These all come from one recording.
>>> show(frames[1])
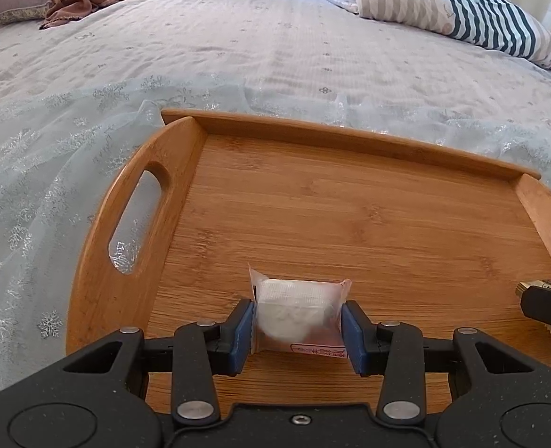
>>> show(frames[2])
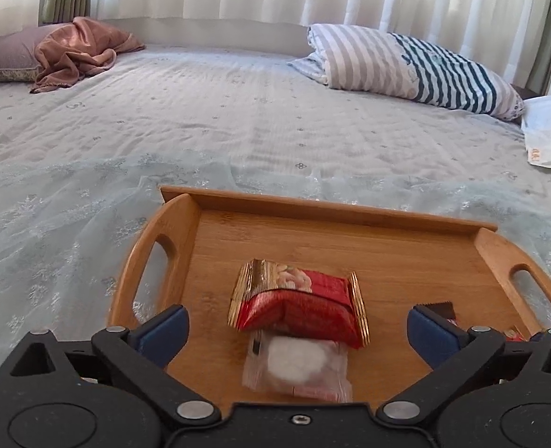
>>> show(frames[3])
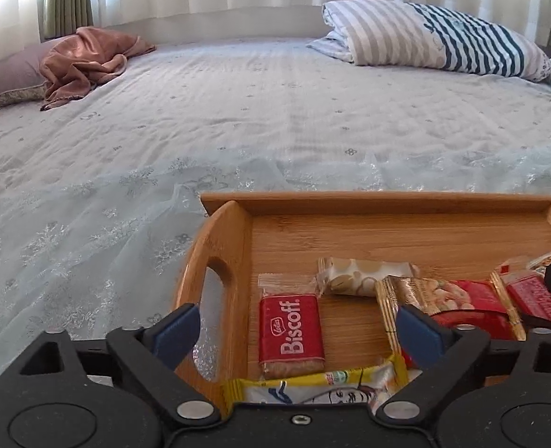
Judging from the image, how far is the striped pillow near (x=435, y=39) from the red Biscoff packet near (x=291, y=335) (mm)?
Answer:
1079 millimetres.
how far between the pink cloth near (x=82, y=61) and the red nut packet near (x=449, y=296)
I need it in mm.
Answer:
1038 millimetres.
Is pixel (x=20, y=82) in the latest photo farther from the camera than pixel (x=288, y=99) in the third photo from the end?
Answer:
Yes.
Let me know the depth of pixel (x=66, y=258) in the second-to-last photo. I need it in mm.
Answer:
245 millimetres.
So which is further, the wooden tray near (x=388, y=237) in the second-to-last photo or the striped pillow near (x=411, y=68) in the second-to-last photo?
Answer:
The striped pillow.
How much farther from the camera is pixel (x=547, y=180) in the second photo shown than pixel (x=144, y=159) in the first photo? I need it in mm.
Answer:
444 millimetres.
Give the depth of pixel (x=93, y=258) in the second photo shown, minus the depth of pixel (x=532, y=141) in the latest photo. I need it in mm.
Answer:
-240 millimetres.
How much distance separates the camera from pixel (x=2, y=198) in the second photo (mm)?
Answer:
303 millimetres.
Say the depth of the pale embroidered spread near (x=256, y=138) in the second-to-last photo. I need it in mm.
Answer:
525 millimetres.
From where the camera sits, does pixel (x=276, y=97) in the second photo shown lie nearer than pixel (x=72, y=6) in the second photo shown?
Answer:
Yes.
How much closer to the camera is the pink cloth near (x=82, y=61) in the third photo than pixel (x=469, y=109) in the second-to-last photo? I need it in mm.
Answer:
285 millimetres.
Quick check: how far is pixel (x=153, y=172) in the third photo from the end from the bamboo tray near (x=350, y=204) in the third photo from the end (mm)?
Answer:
137 millimetres.
